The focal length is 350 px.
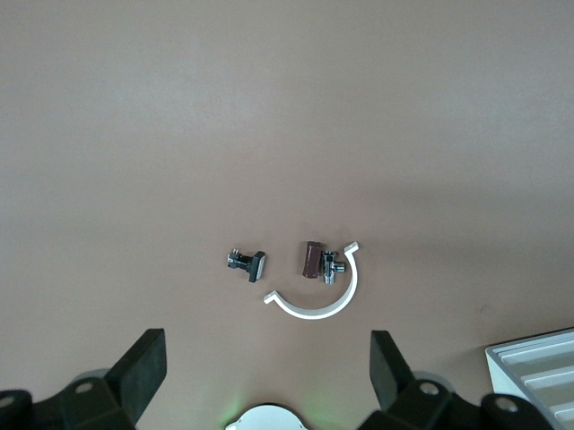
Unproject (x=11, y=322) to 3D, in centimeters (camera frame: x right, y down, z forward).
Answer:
(-56.5, 20.9, 69.9)

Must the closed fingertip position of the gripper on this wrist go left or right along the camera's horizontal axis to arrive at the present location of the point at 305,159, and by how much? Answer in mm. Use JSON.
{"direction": "right", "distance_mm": 37}

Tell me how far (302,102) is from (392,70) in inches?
5.97

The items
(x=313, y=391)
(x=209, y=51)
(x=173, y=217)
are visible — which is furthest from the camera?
(x=313, y=391)

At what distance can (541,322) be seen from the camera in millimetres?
642

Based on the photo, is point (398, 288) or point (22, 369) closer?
point (398, 288)

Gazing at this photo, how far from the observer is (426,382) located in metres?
0.111

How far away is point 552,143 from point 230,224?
0.559 m

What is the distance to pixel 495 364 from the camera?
605mm

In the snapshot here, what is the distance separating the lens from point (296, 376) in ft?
2.280

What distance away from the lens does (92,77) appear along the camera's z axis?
0.581m

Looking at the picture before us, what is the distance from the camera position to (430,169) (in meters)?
0.587

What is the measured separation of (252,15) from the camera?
54.6 centimetres

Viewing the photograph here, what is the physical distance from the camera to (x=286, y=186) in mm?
607

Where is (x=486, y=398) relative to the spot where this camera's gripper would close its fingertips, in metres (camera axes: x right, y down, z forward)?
(0.068, -0.009, -0.063)

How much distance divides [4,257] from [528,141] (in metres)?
0.972

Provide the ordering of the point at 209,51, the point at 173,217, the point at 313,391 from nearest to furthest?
the point at 209,51
the point at 173,217
the point at 313,391

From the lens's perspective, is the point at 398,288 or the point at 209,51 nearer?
the point at 209,51

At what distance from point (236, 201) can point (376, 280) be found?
0.293 meters

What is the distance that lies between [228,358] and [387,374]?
24.83 inches

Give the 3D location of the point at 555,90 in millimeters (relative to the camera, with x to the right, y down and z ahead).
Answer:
(423, -204, 549)

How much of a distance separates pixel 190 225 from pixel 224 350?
262mm

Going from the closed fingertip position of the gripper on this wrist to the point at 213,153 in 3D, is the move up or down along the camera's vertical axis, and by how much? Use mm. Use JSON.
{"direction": "up", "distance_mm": 175}

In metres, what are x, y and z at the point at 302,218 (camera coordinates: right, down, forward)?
(0.023, -0.001, 0.619)

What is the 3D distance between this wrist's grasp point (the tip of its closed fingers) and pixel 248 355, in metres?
0.569

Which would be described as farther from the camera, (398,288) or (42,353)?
(42,353)

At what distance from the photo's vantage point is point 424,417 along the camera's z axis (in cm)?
9.2
